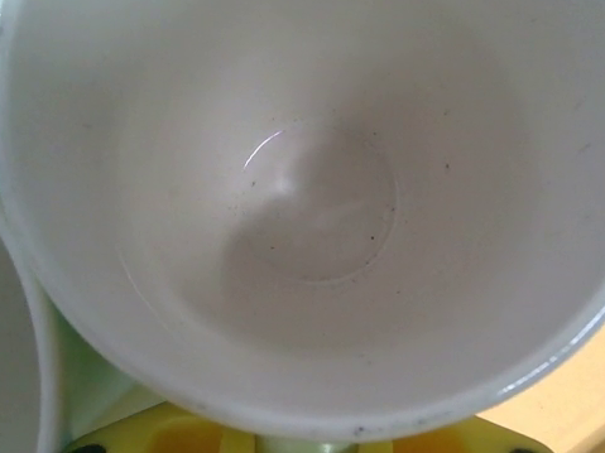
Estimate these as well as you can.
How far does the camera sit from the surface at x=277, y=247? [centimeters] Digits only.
12.9
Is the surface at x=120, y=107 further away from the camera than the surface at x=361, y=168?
No.
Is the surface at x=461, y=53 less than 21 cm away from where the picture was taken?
Yes.
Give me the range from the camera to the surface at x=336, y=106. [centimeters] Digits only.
12.3
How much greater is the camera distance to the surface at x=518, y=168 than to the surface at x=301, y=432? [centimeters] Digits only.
2.9
